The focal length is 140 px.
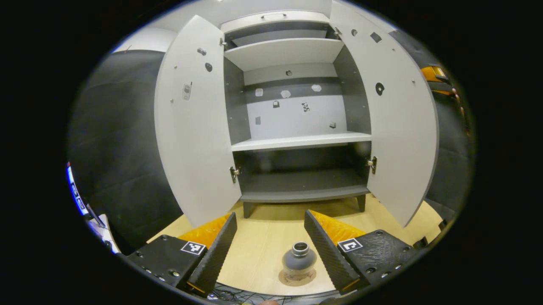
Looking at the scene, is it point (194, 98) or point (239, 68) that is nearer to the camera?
point (194, 98)

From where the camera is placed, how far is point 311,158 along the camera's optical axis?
0.631 m

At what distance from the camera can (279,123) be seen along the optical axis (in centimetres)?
65.9

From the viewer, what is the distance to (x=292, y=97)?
23.82 inches

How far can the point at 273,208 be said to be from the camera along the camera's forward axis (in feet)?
1.829

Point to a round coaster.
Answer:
(297,281)

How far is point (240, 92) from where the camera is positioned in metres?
0.576

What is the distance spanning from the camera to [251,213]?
0.535 meters

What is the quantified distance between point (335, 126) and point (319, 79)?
0.942ft

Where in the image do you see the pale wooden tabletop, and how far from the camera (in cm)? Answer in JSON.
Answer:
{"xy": [263, 241], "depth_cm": 36.6}

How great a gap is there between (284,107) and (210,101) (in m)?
0.402

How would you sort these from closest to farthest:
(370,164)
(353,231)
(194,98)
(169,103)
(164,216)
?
(353,231) < (169,103) < (194,98) < (370,164) < (164,216)

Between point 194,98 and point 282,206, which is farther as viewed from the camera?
point 282,206

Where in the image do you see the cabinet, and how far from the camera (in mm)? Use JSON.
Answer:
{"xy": [297, 106], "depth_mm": 615}

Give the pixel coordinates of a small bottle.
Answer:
[299,259]

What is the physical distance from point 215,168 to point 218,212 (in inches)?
5.33

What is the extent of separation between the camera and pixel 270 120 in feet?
2.177

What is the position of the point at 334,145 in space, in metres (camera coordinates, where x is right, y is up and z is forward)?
(0.297, 0.048, 0.591)

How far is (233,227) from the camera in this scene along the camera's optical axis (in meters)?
0.123

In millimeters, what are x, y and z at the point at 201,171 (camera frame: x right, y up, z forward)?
(-158, -43, 276)

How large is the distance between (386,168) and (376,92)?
237mm
